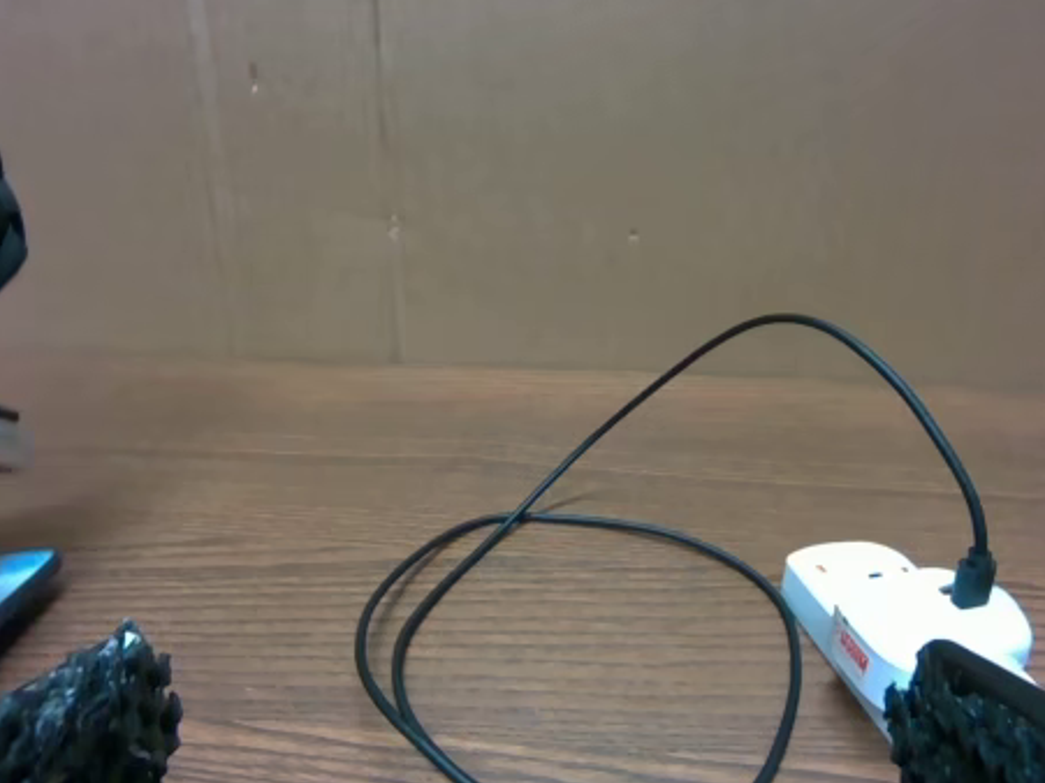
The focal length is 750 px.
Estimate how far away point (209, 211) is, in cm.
60.4
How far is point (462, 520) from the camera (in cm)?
43.7
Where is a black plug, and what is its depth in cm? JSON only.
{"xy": [978, 566], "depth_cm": 27.8}
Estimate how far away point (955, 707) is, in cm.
8.4
